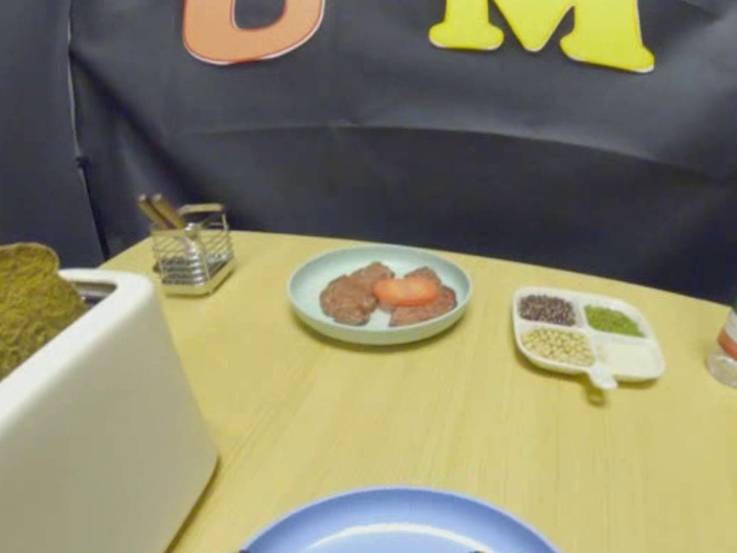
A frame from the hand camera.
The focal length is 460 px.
Input: Point column 60, row 86 is less than 50 inches from camera, true? Return a boolean.
Output: True
Input: Next: point column 459, row 406 or point column 468, row 176, which is closer to the camera? Reply in plain English.
Output: Between point column 468, row 176 and point column 459, row 406, the nearer to the camera turns out to be point column 459, row 406.
Input: how far away is point column 217, row 284 from the camera in this shot
Reply in plain English.
Output: The depth of point column 217, row 284 is 22.9 inches.
Input: Tell me the distance from the camera to point column 26, row 441. Reply in plain English.
Output: Relative to the camera, point column 26, row 441 sits at a depth of 5.1 inches.
Input: Depth difference? point column 552, row 488 vs. point column 297, row 540. Reply in plain English.
Output: The additional distance from the camera to point column 552, row 488, beyond point column 297, row 540, is 2.0 inches.
Input: Give an estimate of the distance between point column 26, row 441 and point column 459, row 406. Reply in plain English.
Output: The vector from point column 26, row 441 to point column 459, row 406 has a length of 12.4 inches.
